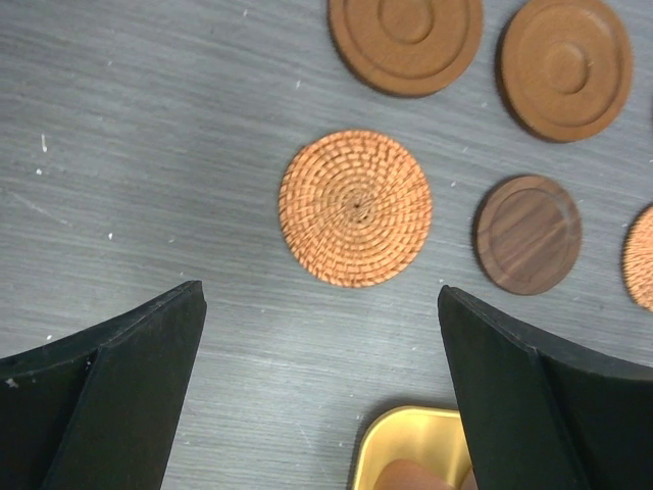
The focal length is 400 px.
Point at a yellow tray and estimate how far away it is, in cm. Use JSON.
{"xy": [424, 436], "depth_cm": 29.2}
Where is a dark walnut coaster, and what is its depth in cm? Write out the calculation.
Position in the image: (529, 232)
Opposite edges: (528, 176), (528, 294)
Size in the image = 294 - 176 = 118 px
Physical size ≈ 8.8 cm
Depth = focal length * physical size / size in the image = 400 * 8.8 / 118 = 29.8 cm
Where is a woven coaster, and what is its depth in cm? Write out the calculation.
Position in the image: (638, 250)
Opposite edges: (638, 218), (638, 303)
Size in the image = 303 - 218 = 85 px
Physical size ≈ 6.8 cm
Depth = focal length * physical size / size in the image = 400 * 6.8 / 85 = 32.0 cm
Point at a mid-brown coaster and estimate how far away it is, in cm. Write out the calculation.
Position in the image: (354, 196)
Opposite edges: (355, 131), (355, 286)
Size in the image = 286 - 131 = 155 px
Physical size ≈ 10.5 cm
Depth = focal length * physical size / size in the image = 400 * 10.5 / 155 = 27.1 cm
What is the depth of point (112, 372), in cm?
8.5
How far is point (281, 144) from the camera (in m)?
0.266
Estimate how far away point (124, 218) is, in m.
0.251
